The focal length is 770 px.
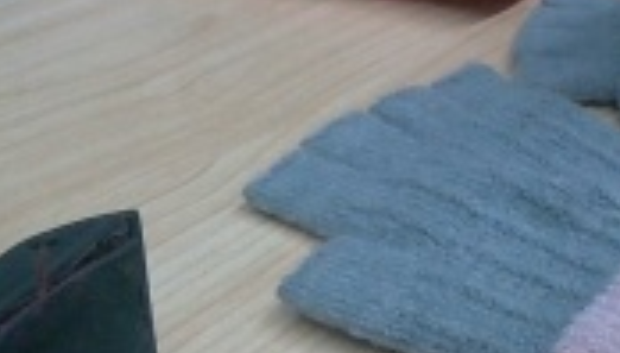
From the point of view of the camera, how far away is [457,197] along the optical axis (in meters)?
0.19

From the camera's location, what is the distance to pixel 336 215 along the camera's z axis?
0.20m

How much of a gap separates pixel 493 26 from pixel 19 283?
25.9cm

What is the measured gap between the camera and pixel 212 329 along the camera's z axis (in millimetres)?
182

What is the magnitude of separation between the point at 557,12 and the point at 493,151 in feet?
0.36

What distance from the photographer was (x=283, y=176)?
21.8 centimetres

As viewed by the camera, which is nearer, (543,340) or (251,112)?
(543,340)

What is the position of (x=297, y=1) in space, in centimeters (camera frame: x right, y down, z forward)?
(-0.4, -7.5, 34.2)

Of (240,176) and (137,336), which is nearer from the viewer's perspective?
(137,336)

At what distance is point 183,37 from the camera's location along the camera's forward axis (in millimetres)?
321

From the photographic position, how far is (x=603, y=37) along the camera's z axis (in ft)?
0.88

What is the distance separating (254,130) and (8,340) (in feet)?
0.62

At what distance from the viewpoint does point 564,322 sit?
150 mm

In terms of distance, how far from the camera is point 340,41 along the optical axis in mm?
307

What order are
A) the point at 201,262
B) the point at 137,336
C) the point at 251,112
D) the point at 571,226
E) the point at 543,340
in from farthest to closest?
the point at 251,112
the point at 201,262
the point at 571,226
the point at 543,340
the point at 137,336

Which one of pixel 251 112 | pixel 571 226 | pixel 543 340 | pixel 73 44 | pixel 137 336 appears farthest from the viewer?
pixel 73 44

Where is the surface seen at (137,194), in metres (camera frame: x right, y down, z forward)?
(-0.048, 0.005, 0.232)

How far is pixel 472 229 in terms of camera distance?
18.2 cm

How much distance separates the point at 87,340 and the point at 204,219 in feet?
0.45

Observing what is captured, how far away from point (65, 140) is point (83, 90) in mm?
35

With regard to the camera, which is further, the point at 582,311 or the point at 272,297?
the point at 272,297

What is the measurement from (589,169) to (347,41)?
0.13m

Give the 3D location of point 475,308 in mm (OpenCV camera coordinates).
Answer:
(36, 28, 161)
